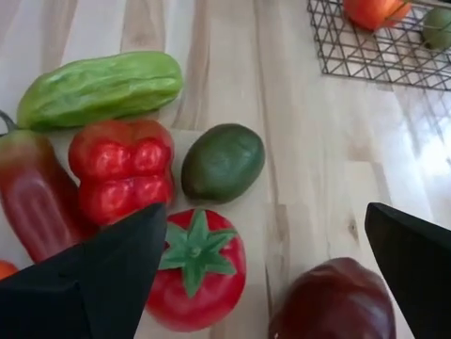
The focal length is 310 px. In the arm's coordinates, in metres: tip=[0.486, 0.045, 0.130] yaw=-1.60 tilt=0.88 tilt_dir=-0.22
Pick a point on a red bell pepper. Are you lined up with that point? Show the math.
Red bell pepper: pixel (119, 151)
Going straight down, the gripper lands at: (234, 261)
Error right in the image ≈ -0.069 m
Error up in the image ≈ 0.051 m
Image right, in the arm's axes = (cos(yaw), sin(yaw)) = (cos(-1.60), sin(-1.60)) = (-0.029, -1.000)
Image up, in the arm's axes = (-sin(yaw), cos(yaw)) = (1.000, -0.029)
Move = error right × image right + error up × image up = -0.069 × (-0.029, -1.000) + 0.051 × (1.000, -0.029) = (0.053, 0.068) m
Target = tip + move = (0.486, 0.045) + (0.053, 0.068) = (0.539, 0.113) m
Length of the move = √(0.053² + 0.068²) = 0.086 m
Lined up (within 0.02 m)? 0.086 ≥ 0.02, so no
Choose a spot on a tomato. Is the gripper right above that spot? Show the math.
Tomato: pixel (374, 14)
Going straight down, the gripper lands at: (234, 261)
Error right in the image ≈ 0.167 m
Error up in the image ≈ 0.296 m
Image right, in the arm's axes = (cos(yaw), sin(yaw)) = (cos(-1.60), sin(-1.60)) = (-0.029, -1.000)
Image up, in the arm's axes = (-sin(yaw), cos(yaw)) = (1.000, -0.029)
Move = error right × image right + error up × image up = 0.167 × (-0.029, -1.000) + 0.296 × (1.000, -0.029) = (0.291, -0.176) m
Target = tip + move = (0.486, 0.045) + (0.291, -0.176) = (0.777, -0.131) m
Length of the move = √(0.291² + (-0.176)²) = 0.340 m
Lined up (within 0.02 m)? 0.340 ≥ 0.02, so no
